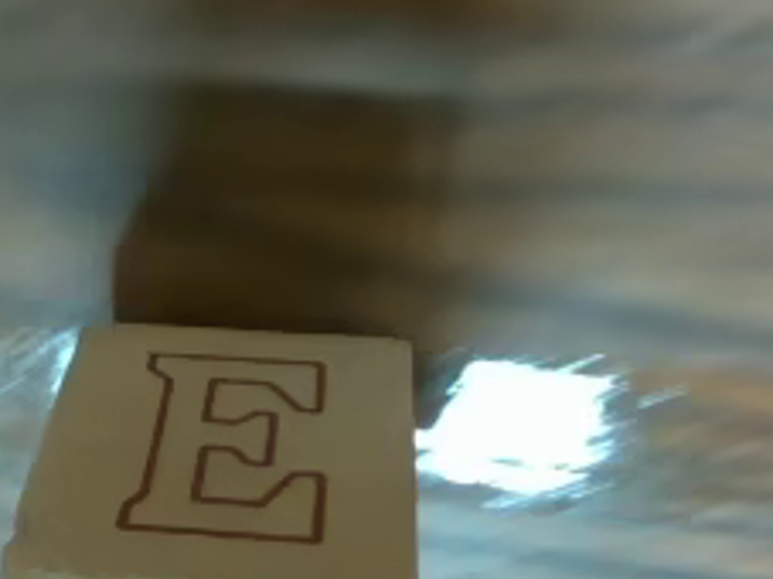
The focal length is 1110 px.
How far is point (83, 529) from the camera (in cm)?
8.4
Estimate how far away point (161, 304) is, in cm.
10.7
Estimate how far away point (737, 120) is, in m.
0.09
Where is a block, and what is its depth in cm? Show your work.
Position in the image: (206, 570)
Opposite edges: (5, 554), (413, 577)
Size in pixels = √((413 - 5)² + (577 - 554)²) = 409 px
Real size ≈ 3.0 cm
Depth = focal length × real size / size in pixels = 1110 × 3.0 / 409 = 8.1 cm
